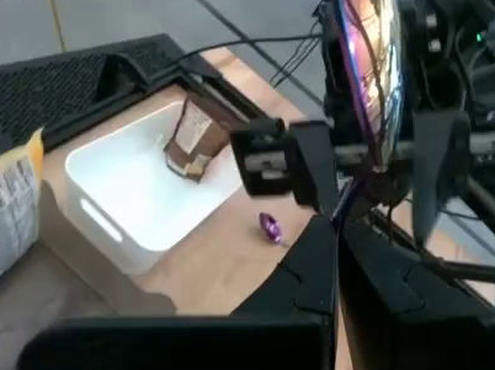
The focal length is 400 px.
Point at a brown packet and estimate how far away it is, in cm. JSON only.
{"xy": [208, 122], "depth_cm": 49.0}
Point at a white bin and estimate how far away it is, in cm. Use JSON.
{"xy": [137, 205], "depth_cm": 48.9}
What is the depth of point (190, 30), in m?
2.300
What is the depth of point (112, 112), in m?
0.535
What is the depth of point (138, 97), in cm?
57.5
